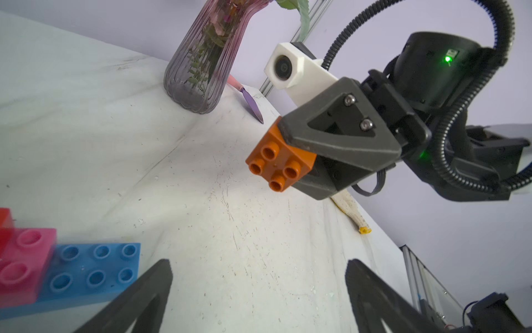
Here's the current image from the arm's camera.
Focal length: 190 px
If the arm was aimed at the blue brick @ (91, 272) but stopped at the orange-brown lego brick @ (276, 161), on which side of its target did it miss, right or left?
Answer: right
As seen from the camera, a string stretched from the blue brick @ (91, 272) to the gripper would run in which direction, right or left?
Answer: right
